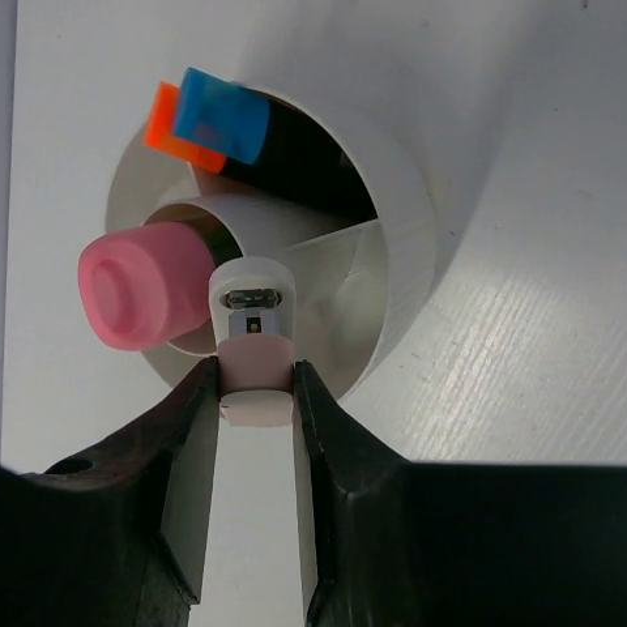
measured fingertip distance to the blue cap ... 9.8 cm
